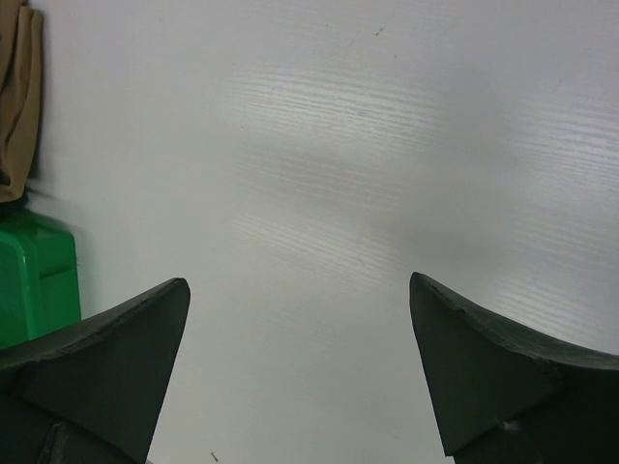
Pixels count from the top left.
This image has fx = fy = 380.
What's the range from the camera to the surface at <335, 80>?

25.8 centimetres

How far is the surface at <335, 80> located from the surface at <271, 390>?

27.0 centimetres

Estimate the distance from the camera to the surface at <186, 122>.

32.0 centimetres

How distant is the surface at <251, 404> from the surface at <186, 122>?

26.7 centimetres

If you stretched a string from the surface at <544, 353> straight to the surface at <205, 340>, how long would it be?

34.5 centimetres

Compared with the surface at <476, 235>, is the surface at <271, 390> farther from the camera?

yes

Find the depth of the surface at <205, 340>.

37.4 centimetres

Compute the depth of the surface at <251, 404> in camera coordinates.

36.8 centimetres

